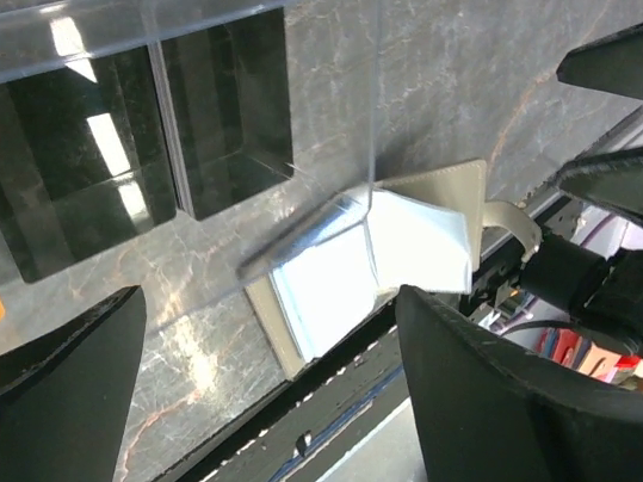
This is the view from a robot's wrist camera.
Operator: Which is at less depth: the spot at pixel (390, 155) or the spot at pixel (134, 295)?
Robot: spot at pixel (134, 295)
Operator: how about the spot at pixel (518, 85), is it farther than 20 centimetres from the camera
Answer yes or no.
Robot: Yes
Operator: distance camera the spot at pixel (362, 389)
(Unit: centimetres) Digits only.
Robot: 43.4
